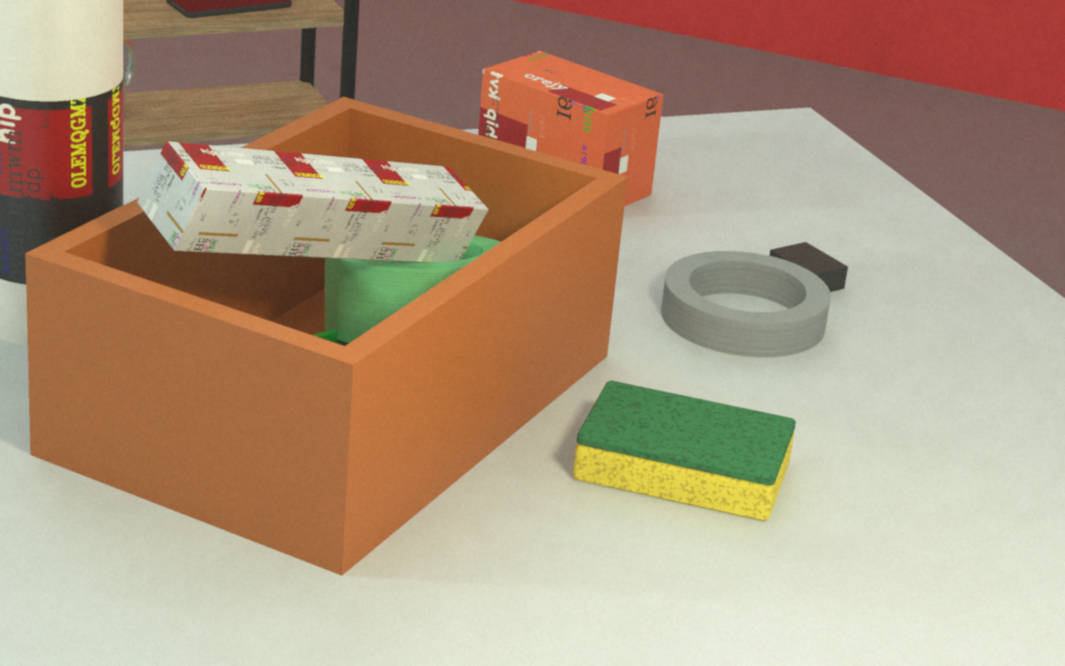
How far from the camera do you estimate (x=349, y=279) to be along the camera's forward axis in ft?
3.95

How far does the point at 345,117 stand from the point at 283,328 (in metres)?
0.30

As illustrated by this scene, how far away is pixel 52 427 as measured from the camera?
112.2 centimetres

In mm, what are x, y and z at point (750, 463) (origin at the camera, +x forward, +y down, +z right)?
(1139, 70, 118)

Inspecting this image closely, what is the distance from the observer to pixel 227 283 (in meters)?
1.24

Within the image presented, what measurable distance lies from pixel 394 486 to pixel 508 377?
12.0 centimetres

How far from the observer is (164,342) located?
1.06m

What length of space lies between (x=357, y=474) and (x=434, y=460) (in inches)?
3.31

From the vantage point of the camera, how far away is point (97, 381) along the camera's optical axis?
1.09m

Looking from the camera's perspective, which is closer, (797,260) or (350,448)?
(350,448)

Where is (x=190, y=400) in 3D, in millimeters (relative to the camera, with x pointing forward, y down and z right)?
(1066, 34, -173)

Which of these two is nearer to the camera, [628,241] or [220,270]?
[220,270]

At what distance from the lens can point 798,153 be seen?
1.64 m

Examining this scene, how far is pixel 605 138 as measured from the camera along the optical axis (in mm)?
1464

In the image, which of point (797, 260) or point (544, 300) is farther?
point (797, 260)

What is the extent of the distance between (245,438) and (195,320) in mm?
65

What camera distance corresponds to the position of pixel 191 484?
1087mm
